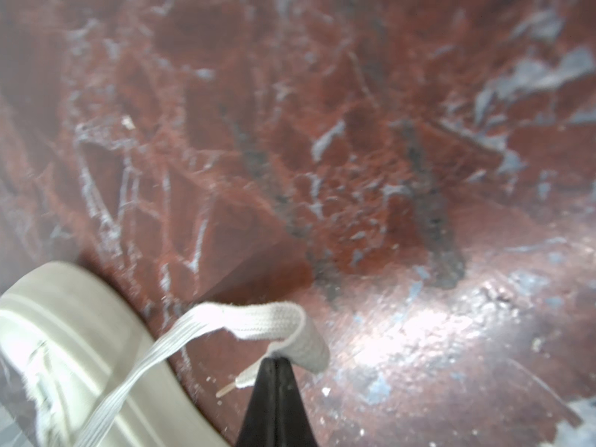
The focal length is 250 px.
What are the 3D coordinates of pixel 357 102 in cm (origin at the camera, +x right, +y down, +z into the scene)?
(1.8, -3.6, 8.3)

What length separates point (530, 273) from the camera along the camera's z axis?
0.272 ft

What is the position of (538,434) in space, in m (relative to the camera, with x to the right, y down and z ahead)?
(0.084, 0.069, 0.098)

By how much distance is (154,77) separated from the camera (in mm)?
104

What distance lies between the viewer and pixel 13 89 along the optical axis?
139 mm

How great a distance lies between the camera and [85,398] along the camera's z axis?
133 millimetres

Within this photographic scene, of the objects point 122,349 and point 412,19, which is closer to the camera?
point 412,19

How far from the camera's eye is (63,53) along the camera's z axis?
0.382 ft

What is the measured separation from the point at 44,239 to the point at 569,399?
0.309 meters

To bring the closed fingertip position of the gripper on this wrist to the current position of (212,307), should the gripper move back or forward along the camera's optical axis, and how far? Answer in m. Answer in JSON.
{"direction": "forward", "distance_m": 0.042}

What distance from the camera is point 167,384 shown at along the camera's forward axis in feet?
0.544

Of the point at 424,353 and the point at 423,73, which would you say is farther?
the point at 424,353

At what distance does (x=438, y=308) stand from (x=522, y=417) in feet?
0.151

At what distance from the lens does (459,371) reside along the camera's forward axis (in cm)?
10.0

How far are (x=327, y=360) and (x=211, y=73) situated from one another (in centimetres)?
12.6

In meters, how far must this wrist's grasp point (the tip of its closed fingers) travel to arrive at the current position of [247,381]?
0.062

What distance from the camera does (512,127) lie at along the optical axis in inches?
2.89

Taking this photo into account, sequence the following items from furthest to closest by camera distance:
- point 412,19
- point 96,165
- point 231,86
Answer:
1. point 96,165
2. point 231,86
3. point 412,19

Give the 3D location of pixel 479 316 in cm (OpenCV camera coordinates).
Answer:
(6.0, 2.9, 9.2)

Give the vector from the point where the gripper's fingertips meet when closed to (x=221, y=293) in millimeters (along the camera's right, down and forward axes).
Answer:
(-30, -16, 38)

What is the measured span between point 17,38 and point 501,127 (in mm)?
226

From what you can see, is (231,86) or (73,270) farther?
(73,270)

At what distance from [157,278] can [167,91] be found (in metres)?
0.101

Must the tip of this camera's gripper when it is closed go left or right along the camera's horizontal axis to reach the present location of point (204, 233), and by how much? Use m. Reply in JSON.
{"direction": "left", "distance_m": 0.036}

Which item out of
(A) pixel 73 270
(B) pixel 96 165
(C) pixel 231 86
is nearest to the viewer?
(C) pixel 231 86

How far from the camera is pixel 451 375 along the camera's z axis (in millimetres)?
102

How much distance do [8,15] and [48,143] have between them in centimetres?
6.2
